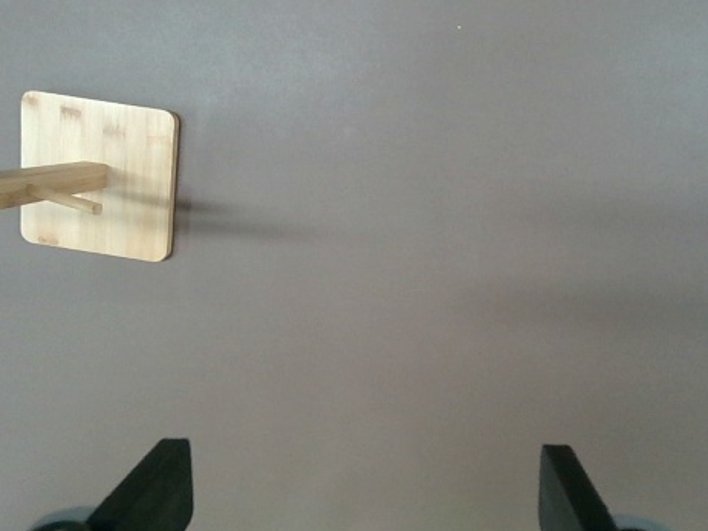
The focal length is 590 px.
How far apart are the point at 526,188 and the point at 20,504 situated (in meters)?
0.70

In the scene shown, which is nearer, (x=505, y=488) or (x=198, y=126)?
(x=198, y=126)

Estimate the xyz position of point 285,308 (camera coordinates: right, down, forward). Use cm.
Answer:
(-7.4, 4.6, 65.5)

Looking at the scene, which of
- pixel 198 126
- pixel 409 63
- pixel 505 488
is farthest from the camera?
pixel 505 488

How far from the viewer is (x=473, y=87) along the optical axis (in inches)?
22.72

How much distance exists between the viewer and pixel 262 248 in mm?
642

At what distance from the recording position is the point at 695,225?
1.906 ft

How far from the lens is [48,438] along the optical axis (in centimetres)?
72.8

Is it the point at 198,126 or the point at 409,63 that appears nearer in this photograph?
the point at 409,63

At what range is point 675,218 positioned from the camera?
0.58 m

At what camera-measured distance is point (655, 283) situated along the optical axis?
0.60 m

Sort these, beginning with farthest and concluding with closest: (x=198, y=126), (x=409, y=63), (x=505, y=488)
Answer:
(x=505, y=488) → (x=198, y=126) → (x=409, y=63)

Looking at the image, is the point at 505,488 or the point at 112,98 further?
the point at 505,488

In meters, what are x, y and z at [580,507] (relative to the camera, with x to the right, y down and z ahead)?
(0.046, 0.049, 0.117)

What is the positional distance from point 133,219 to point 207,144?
112mm

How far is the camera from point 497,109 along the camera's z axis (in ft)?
1.90

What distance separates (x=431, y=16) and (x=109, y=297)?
1.497 ft

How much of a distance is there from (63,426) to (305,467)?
287mm

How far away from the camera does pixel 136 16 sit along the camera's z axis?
1.974ft

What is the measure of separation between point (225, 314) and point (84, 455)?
253 millimetres

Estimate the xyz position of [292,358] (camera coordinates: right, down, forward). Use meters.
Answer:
(-0.067, 0.103, 0.667)

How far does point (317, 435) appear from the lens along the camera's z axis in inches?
26.99

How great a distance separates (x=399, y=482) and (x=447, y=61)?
467 mm
